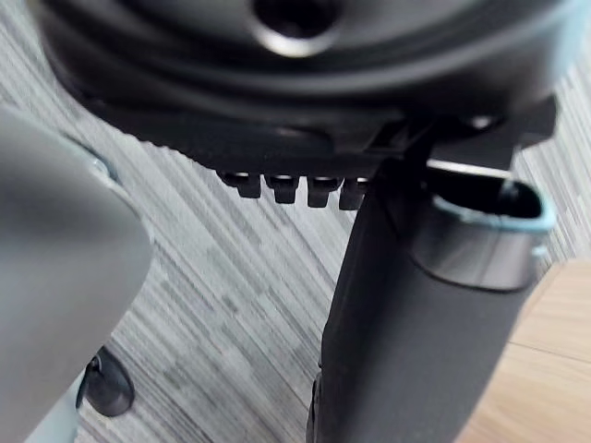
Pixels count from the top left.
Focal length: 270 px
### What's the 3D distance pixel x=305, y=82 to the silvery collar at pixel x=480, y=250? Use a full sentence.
The direct distance between pixel x=305, y=82 and the silvery collar at pixel x=480, y=250 works out to 37 mm.

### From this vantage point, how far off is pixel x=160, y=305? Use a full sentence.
Looking through the camera, pixel x=160, y=305 is about 530 mm away.

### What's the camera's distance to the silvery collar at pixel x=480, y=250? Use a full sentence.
The picture puts the silvery collar at pixel x=480, y=250 at a depth of 42 mm.

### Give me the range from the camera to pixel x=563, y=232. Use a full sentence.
The distance between the lens and pixel x=563, y=232 is 888 mm.

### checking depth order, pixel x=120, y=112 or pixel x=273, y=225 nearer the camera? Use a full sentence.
Comparing pixel x=120, y=112 with pixel x=273, y=225, the nearer to the camera is pixel x=120, y=112.

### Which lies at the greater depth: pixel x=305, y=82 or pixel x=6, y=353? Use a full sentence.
Comparing how far pixel x=305, y=82 and pixel x=6, y=353 are from the camera, the farther is pixel x=6, y=353.

